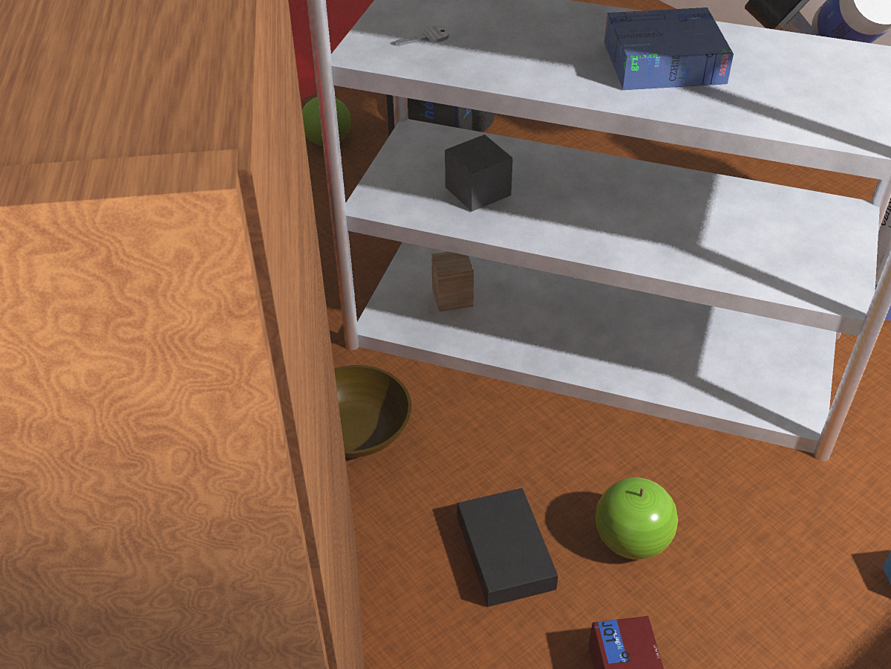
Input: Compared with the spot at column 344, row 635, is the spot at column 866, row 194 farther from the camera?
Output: yes
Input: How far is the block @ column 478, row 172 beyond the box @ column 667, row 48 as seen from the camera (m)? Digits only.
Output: 0.121
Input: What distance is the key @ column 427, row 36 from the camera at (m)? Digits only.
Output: 0.854
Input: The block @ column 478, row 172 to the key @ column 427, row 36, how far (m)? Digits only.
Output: 0.126
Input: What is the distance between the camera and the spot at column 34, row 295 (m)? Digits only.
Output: 0.271
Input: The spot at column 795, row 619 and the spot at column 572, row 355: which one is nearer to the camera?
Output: spot at column 795, row 619
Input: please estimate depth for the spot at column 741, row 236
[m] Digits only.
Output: 0.908
